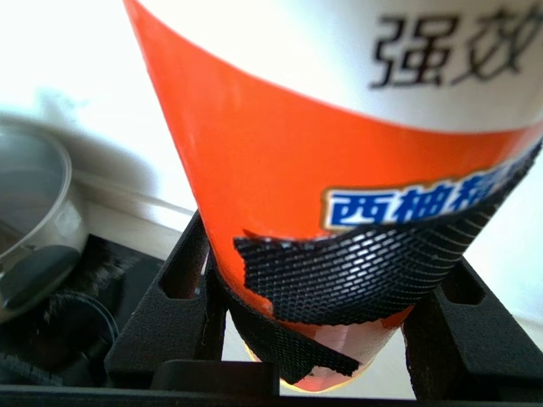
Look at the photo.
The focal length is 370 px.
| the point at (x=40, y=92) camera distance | 46.4 cm |
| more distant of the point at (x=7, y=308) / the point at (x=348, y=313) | the point at (x=7, y=308) |
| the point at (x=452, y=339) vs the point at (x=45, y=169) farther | the point at (x=45, y=169) |
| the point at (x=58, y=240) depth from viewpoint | 43.0 cm |
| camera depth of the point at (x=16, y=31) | 40.7 cm |
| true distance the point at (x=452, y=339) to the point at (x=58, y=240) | 45.6 cm |
